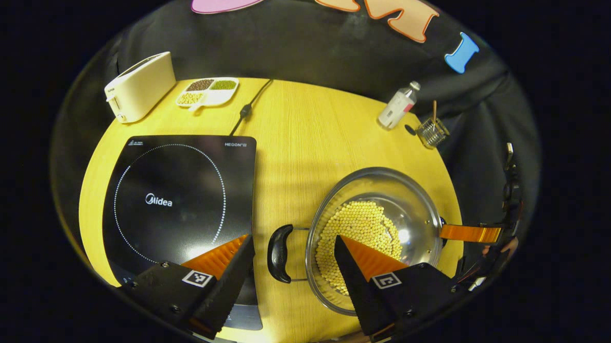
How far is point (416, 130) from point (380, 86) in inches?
8.37

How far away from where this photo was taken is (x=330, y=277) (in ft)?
0.62

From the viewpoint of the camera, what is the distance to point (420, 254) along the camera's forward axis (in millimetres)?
208

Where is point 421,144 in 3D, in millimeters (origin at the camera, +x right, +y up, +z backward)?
(385, 100, -441)

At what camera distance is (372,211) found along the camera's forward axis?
0.26 meters

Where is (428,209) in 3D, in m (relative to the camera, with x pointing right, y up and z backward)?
(0.228, -0.078, -0.232)

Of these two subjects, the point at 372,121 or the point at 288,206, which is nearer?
the point at 288,206

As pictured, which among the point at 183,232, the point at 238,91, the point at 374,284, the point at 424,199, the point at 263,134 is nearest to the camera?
the point at 374,284

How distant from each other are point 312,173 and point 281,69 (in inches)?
14.29

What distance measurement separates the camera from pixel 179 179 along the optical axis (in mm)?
178

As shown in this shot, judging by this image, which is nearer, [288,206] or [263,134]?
[288,206]

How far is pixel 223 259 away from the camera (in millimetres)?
94

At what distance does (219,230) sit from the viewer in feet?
0.55

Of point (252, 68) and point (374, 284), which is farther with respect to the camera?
point (252, 68)

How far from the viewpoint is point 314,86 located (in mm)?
454

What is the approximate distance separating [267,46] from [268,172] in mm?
383

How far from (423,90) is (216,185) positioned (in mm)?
698

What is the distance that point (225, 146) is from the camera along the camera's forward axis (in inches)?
8.90

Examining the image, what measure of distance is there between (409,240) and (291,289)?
0.745 ft

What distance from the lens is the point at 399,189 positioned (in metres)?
0.26

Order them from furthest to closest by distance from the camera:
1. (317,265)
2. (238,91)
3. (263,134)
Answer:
(238,91) > (263,134) > (317,265)

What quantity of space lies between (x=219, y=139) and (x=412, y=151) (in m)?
0.48

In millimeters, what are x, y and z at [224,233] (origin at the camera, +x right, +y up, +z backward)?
(-96, -85, -167)
